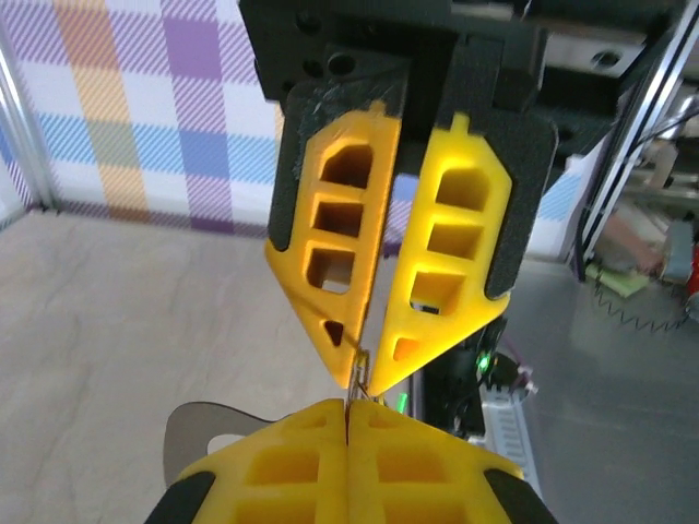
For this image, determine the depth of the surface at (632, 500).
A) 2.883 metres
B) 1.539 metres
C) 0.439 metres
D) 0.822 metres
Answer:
C)
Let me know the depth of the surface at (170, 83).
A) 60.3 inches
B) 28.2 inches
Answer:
B)
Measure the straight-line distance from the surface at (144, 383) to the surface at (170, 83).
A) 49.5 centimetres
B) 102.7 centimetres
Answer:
A)
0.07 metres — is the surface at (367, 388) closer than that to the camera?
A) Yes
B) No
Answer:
B)
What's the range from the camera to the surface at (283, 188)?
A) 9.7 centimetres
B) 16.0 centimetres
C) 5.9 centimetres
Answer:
A)
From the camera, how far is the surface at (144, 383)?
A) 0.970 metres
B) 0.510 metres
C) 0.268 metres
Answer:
B)
